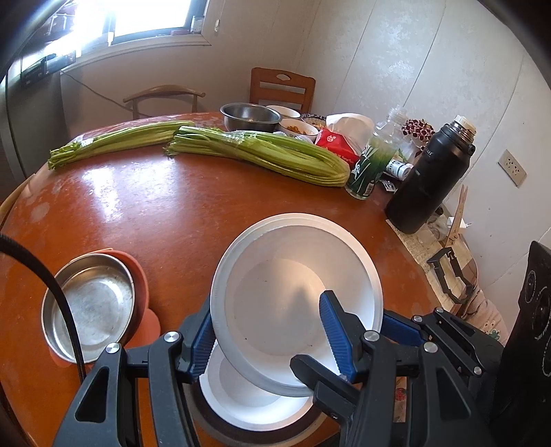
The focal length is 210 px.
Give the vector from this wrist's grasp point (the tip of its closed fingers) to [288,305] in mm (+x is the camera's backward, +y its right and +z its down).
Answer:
(-20, 11, 13)

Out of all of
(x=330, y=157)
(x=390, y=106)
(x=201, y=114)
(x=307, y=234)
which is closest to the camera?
(x=307, y=234)

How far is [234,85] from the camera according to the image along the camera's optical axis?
104.5 centimetres

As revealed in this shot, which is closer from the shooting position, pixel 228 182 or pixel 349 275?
pixel 349 275

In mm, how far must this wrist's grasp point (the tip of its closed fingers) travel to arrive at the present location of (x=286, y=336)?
38

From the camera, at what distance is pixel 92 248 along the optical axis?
227 millimetres

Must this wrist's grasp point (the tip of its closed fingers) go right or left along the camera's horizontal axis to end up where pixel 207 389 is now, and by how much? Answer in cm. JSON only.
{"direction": "left", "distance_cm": 5.3}

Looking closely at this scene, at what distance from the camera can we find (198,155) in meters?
0.414

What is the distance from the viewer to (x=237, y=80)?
1028mm

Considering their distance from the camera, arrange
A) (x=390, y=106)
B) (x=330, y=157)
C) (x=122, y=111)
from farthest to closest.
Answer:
(x=122, y=111)
(x=390, y=106)
(x=330, y=157)

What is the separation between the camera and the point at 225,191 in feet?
1.185

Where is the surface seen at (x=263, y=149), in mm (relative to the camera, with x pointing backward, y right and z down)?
(-393, -20, -180)

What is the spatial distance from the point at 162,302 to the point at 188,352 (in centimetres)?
18.3

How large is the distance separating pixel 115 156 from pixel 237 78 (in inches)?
41.67

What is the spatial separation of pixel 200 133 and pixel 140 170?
0.149 meters

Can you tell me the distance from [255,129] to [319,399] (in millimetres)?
520

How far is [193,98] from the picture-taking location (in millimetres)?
931

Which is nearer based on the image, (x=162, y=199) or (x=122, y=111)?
(x=162, y=199)

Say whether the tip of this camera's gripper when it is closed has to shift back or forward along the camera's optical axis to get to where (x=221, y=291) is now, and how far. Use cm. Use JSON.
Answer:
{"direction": "back", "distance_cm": 3.1}

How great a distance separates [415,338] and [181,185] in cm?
39.0

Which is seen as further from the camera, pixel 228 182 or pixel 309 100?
pixel 309 100

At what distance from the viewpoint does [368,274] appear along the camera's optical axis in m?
0.129

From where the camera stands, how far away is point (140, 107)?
87.8 centimetres

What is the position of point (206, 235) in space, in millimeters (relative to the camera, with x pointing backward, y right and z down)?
(-295, -97, -7)

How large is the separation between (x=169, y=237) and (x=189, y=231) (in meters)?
0.032

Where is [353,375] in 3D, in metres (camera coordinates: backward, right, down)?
(-0.063, 0.030, 0.051)

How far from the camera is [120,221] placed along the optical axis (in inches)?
10.58
